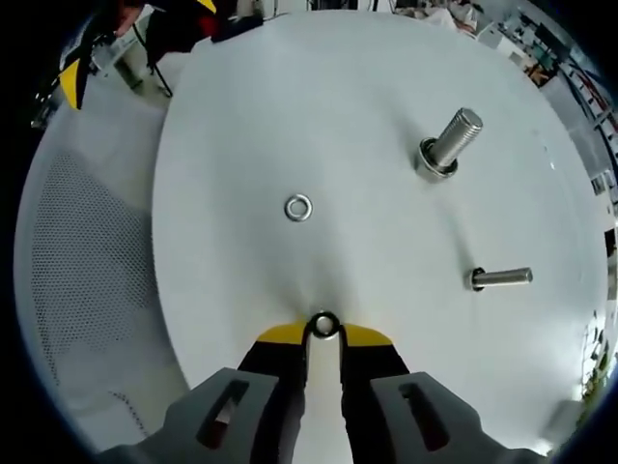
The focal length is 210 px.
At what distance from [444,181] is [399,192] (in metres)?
0.046

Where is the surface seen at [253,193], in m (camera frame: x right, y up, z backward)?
(-0.045, 0.030, -0.139)

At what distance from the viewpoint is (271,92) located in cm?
16.4

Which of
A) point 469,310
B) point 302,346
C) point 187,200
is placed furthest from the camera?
point 187,200

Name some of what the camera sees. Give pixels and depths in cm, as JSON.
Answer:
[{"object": "washer", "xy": [298, 207], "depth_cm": 13.6}]

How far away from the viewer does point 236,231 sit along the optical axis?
0.133 metres

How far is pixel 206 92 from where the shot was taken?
0.173 m

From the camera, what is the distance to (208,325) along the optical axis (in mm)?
120

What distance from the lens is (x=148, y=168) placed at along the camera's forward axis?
0.507 feet

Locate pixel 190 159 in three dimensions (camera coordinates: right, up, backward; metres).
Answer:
(-0.113, 0.069, -0.150)

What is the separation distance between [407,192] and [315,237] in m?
0.075

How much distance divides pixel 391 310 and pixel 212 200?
148 mm

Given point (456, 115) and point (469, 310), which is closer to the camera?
point (456, 115)

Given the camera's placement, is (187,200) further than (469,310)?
Yes

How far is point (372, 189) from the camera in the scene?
13.7 cm

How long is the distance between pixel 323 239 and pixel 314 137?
82mm

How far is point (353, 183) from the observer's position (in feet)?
0.455

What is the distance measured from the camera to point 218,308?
122mm
